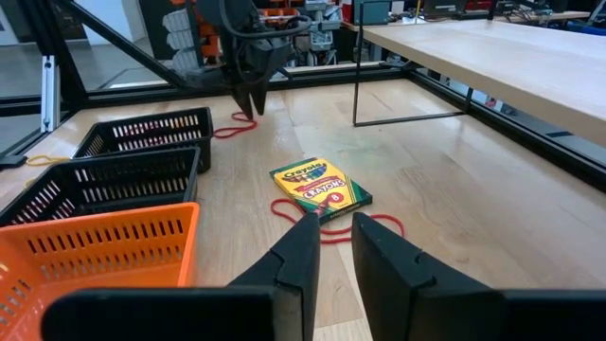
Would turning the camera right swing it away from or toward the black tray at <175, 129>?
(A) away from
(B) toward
A
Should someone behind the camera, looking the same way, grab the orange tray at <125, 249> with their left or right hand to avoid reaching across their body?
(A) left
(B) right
A
